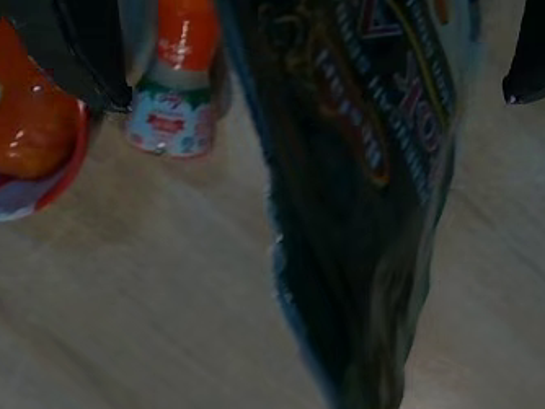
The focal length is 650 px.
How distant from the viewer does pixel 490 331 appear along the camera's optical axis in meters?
0.331

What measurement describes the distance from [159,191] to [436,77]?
20.9 cm

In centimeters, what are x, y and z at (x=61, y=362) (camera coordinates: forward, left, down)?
(44.6, 14.4, 10.8)

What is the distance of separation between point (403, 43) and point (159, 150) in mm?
157

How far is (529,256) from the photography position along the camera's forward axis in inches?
11.73

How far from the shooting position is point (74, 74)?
9.0cm

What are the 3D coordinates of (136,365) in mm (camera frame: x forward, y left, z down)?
(426, 89, 105)

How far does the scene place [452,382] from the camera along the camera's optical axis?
36.0cm

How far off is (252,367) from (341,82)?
0.317 meters

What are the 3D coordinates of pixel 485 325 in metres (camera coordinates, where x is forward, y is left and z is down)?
(0.329, -0.107, 0.060)

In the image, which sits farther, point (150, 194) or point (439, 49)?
point (150, 194)

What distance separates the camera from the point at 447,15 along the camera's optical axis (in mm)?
158

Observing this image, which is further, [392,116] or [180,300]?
[180,300]

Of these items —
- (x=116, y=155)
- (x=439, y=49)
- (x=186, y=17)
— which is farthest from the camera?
(x=116, y=155)

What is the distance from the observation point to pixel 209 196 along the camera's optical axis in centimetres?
32.3

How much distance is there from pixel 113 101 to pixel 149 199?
23.7 cm

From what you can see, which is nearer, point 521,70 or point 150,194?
point 521,70

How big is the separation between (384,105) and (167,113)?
0.157 m

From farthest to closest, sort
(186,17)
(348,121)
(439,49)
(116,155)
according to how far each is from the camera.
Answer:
1. (116,155)
2. (186,17)
3. (439,49)
4. (348,121)

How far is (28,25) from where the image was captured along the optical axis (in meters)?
0.079

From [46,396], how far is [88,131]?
30.8 cm

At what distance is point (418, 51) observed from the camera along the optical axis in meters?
0.135

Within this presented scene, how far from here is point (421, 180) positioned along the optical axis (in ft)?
0.434
